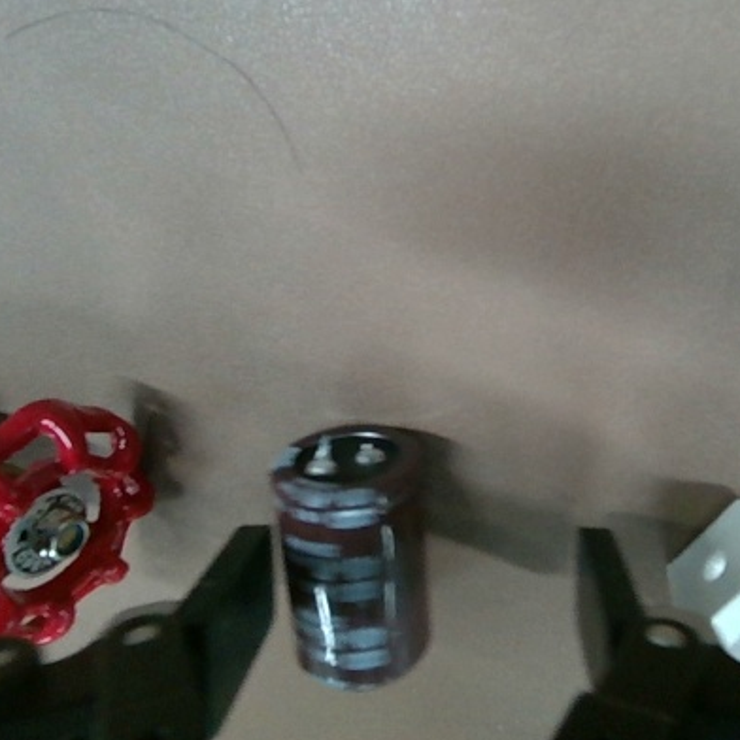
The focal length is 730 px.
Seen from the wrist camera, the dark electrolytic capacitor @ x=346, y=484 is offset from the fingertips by 1.2cm left.
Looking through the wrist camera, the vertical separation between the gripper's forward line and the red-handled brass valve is 2.1cm up.
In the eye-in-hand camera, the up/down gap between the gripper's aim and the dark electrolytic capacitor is 3.3cm up.
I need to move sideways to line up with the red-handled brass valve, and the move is 7.4cm left.
